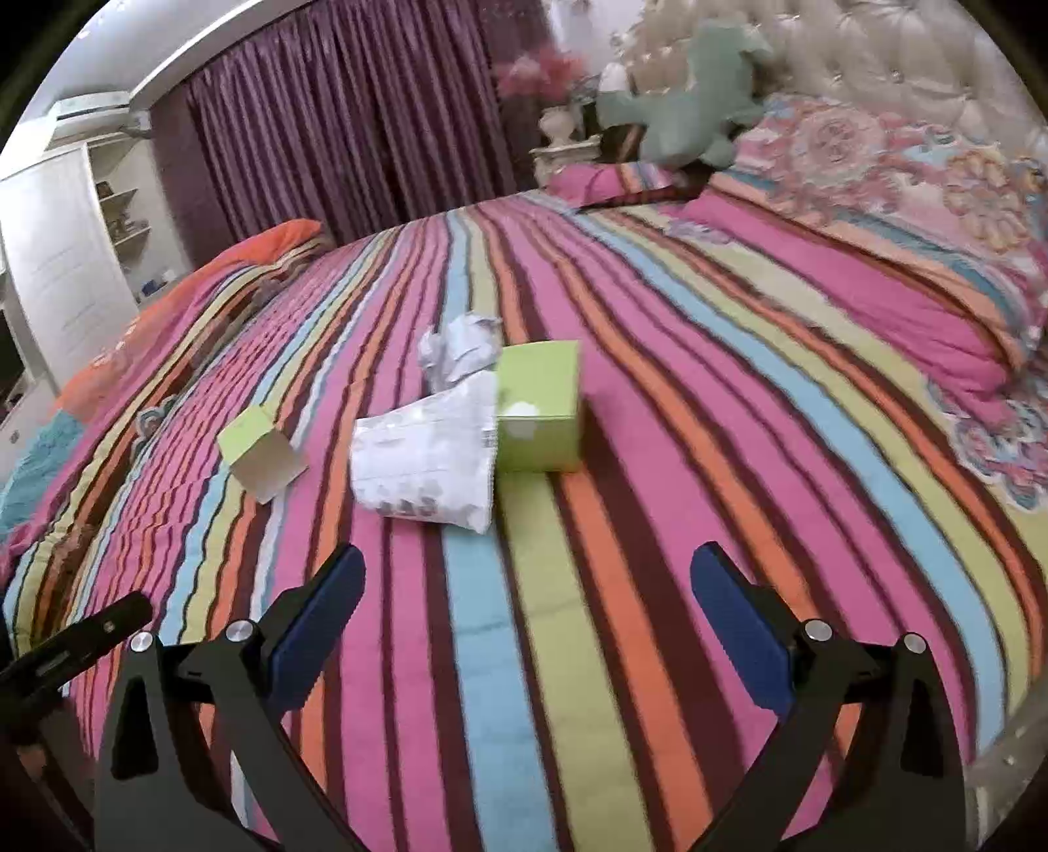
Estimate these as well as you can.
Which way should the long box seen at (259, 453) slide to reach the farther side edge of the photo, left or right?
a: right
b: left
a
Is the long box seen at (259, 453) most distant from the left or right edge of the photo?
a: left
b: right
b
